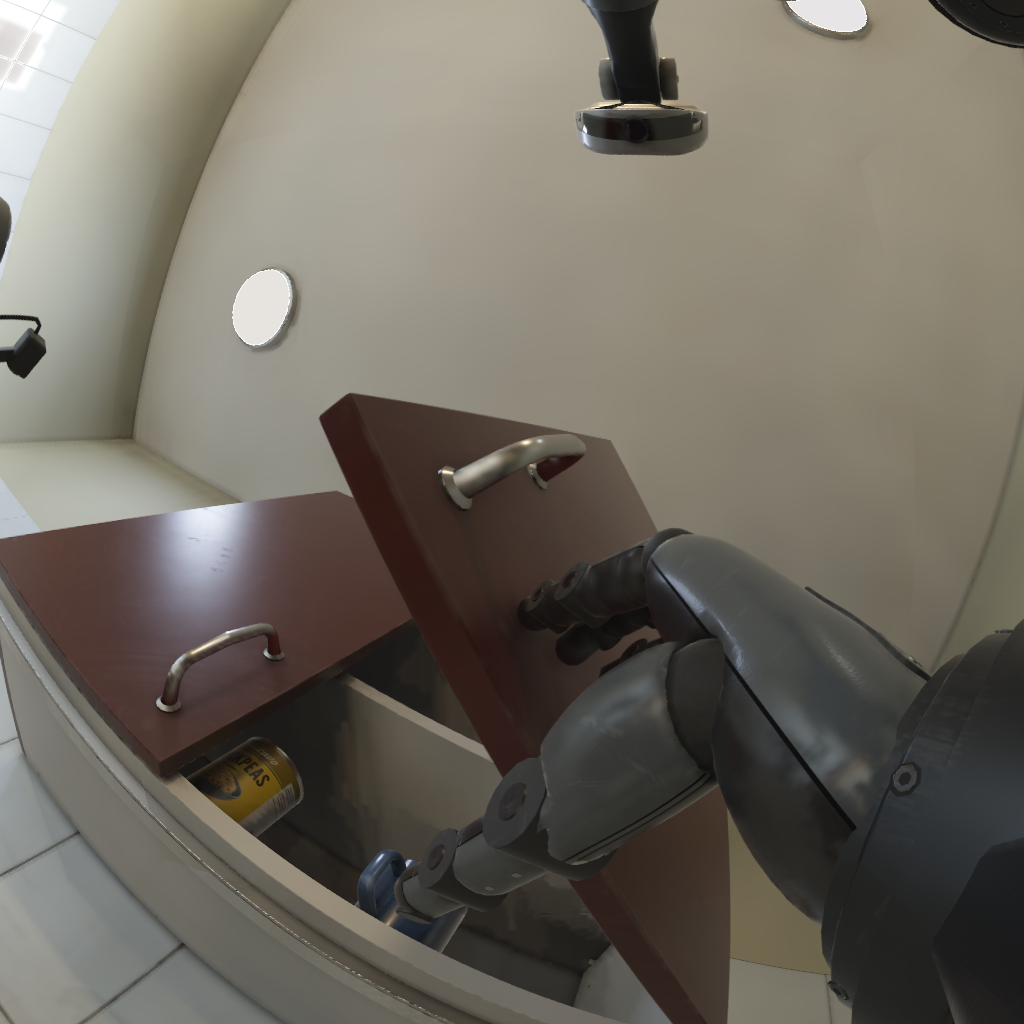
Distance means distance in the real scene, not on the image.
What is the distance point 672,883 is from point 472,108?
6.005 ft

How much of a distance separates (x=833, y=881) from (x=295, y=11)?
3006mm

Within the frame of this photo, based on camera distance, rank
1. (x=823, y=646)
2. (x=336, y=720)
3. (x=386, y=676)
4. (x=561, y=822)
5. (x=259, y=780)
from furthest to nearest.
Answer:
1. (x=386, y=676)
2. (x=336, y=720)
3. (x=259, y=780)
4. (x=561, y=822)
5. (x=823, y=646)

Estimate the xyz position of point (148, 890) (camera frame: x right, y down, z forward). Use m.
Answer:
(-0.375, 0.390, 0.331)

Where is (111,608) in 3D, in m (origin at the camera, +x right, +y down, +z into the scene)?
(-0.388, 0.094, 0.386)

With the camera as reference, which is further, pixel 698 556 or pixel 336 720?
pixel 336 720

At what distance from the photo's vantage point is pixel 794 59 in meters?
0.942

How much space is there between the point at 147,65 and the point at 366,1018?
8.889ft

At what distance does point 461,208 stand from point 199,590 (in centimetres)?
130.6

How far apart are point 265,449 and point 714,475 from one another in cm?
143.6

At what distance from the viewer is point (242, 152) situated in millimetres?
1587

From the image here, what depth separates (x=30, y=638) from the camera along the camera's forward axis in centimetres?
33.1

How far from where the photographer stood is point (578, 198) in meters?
1.221

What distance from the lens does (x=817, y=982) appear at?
43.9cm

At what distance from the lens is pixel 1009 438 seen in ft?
2.986

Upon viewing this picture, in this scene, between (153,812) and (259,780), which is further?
(259,780)

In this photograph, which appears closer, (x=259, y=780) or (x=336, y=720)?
(x=259, y=780)

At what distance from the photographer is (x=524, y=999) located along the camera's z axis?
20.2 cm

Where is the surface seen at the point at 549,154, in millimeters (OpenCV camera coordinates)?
(108, -1027, 1227)

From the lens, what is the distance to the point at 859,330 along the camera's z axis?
103.5cm

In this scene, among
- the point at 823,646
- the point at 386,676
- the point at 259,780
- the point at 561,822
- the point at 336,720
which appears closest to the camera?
the point at 823,646

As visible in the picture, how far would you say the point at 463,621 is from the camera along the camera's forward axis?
0.570ft

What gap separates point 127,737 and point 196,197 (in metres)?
2.399
